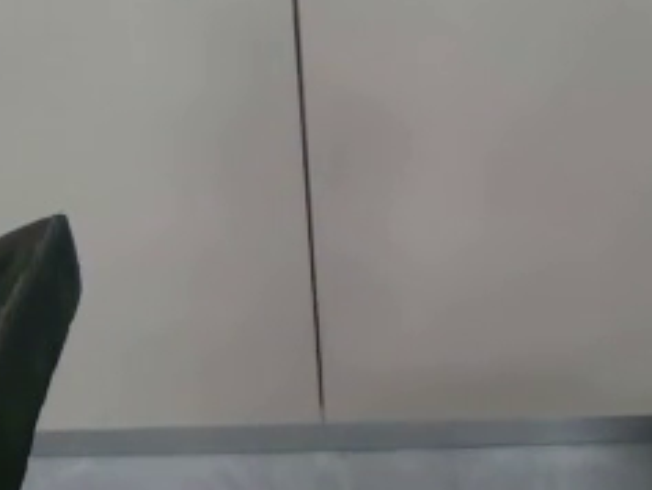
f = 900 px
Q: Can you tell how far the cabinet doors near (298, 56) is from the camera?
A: 547 millimetres from the camera.
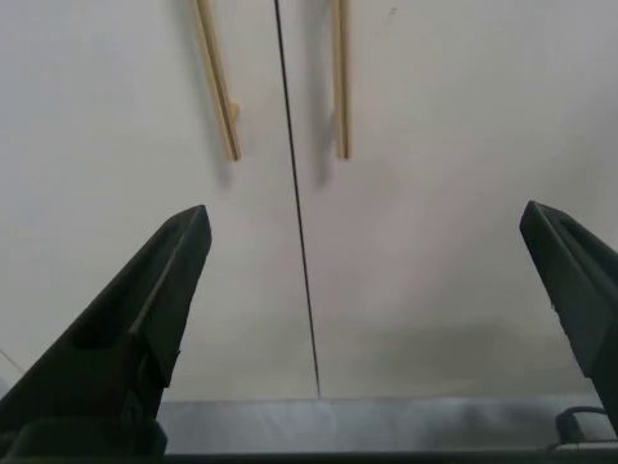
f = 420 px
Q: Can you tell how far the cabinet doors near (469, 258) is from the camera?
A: 389 millimetres from the camera.
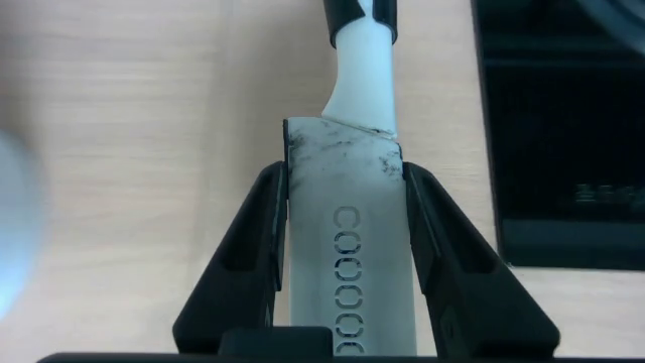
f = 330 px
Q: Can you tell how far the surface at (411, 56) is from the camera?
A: 274 millimetres from the camera.
